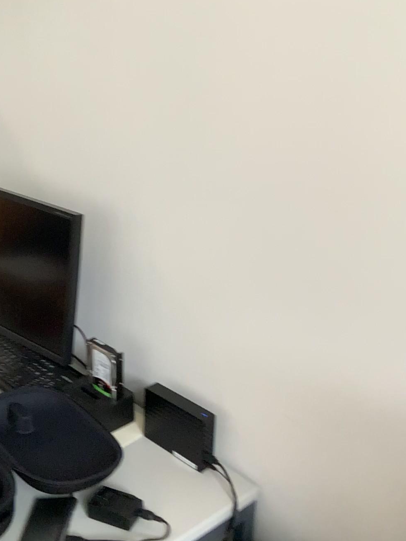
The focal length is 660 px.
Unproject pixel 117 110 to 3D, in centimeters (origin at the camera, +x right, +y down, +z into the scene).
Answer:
(-19, -35, 142)

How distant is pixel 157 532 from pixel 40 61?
1.11m

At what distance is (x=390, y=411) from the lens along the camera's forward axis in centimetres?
107

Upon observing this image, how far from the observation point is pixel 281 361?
1.22 m

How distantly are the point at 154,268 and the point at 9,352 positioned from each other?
52 centimetres

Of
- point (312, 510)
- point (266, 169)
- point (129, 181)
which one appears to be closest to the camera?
point (266, 169)

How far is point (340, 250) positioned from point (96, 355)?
69cm

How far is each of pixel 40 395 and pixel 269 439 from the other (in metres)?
0.51

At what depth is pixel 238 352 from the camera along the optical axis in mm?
1300

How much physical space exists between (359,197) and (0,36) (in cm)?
115

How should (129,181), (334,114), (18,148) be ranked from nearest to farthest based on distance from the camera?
(334,114) → (129,181) → (18,148)

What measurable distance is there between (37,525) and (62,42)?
104 centimetres

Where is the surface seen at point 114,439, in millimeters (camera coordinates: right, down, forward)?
(-188, 357, 1409)

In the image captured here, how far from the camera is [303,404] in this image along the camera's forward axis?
3.96 feet

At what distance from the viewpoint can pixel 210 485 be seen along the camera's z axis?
1320mm

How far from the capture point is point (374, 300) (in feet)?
3.43

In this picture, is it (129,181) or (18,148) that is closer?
(129,181)

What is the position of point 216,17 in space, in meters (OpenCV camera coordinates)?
(0.02, -0.45, 1.15)

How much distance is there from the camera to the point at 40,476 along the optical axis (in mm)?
1274

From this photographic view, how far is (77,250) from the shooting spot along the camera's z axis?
1628 mm

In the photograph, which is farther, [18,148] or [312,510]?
[18,148]

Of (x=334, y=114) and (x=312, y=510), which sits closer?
(x=334, y=114)

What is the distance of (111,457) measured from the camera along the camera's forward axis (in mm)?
1329
